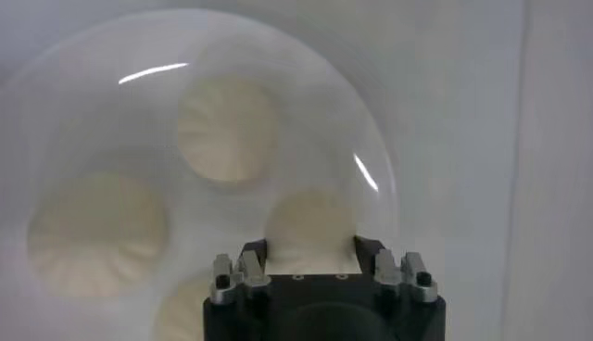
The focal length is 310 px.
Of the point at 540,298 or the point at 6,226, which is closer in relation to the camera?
the point at 6,226

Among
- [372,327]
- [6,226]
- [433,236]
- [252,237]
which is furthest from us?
[433,236]

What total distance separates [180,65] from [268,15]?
0.092m

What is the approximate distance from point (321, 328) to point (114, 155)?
0.182 metres

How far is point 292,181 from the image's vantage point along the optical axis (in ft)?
0.871

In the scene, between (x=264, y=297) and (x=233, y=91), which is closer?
(x=264, y=297)

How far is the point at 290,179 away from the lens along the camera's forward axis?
0.265m

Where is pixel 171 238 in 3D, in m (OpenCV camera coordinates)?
(-0.096, 0.047, 0.231)

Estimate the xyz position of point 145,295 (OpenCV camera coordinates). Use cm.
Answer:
(-11.4, 8.8, 22.5)

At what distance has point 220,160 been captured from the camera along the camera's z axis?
9.60 inches

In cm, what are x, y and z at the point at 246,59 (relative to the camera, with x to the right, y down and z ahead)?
(-4.1, -9.0, 23.6)

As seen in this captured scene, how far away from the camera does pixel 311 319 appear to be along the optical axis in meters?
0.132

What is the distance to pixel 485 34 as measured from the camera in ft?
1.156

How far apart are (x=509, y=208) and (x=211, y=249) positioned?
35.2cm

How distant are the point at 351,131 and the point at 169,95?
0.490 ft

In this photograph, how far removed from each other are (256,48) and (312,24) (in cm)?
7.3

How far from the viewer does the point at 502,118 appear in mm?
364

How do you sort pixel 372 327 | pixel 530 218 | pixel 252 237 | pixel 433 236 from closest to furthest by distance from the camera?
pixel 372 327, pixel 252 237, pixel 433 236, pixel 530 218

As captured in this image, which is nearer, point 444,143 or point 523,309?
point 444,143

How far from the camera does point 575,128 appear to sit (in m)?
0.367

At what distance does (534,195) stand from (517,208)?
24 millimetres

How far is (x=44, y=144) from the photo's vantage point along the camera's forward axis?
7.62 inches

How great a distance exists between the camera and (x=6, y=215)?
0.186 metres
